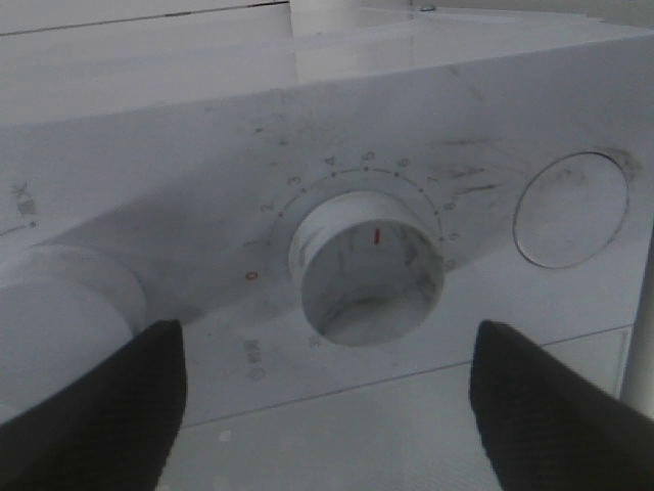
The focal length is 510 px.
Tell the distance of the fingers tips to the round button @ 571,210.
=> 8.2 cm.
